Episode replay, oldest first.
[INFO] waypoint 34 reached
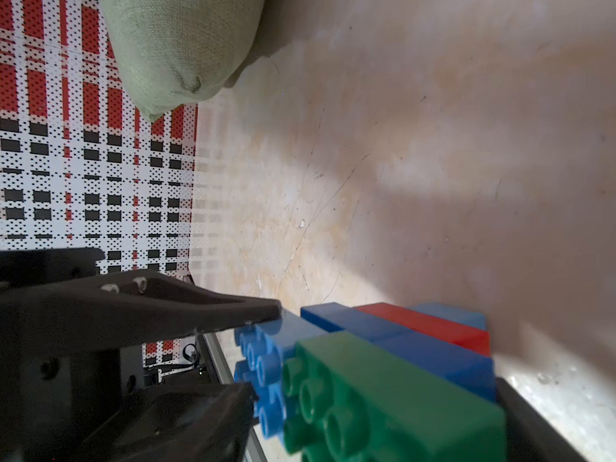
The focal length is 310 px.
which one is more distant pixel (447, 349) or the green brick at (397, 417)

Pixel (447, 349).

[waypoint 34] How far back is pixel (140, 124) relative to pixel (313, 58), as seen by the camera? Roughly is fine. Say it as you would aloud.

Seventeen inches.

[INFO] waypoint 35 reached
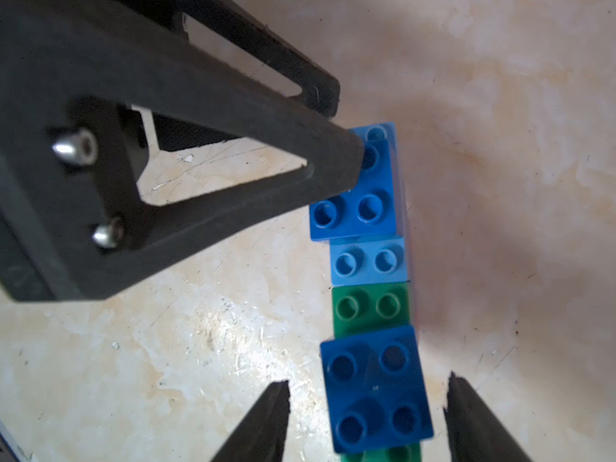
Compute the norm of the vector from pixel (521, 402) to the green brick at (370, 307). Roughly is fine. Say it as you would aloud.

Five inches.

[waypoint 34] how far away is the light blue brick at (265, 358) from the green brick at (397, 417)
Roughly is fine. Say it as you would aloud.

Two inches.

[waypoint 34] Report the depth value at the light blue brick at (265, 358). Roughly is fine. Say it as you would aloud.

Four inches.

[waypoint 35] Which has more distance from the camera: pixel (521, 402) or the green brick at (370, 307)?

Pixel (521, 402).

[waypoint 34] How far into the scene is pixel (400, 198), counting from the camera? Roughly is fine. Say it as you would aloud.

Six inches.

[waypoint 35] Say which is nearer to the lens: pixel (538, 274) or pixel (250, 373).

Pixel (538, 274).

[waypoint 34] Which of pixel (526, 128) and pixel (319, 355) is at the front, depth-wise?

Pixel (319, 355).

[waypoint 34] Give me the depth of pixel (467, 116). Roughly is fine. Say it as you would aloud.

Five inches.

